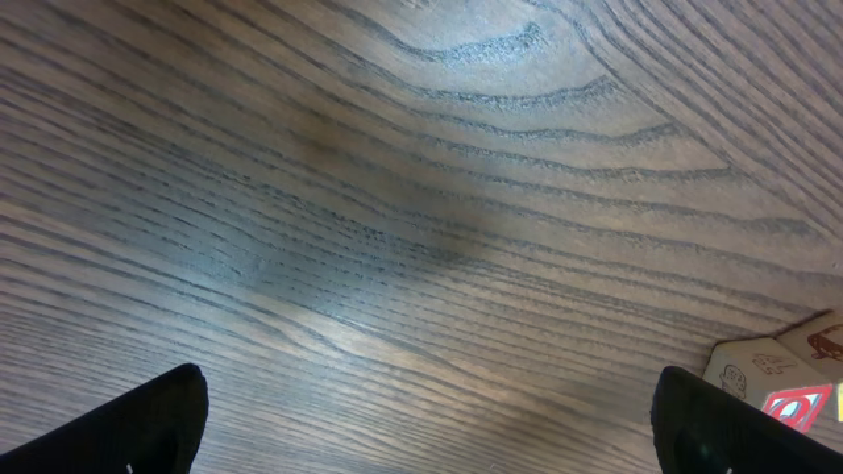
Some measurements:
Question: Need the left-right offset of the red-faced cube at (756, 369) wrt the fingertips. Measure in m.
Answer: right by 0.147 metres

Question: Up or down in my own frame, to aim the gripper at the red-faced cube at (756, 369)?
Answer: down

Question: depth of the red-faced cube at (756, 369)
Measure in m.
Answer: 0.186 metres

